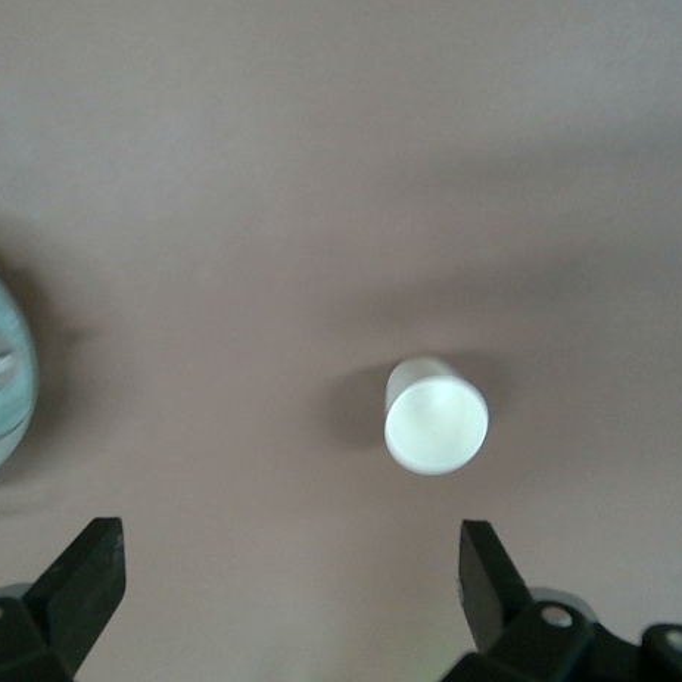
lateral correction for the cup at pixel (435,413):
Right.
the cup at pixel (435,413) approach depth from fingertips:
0.27 m.
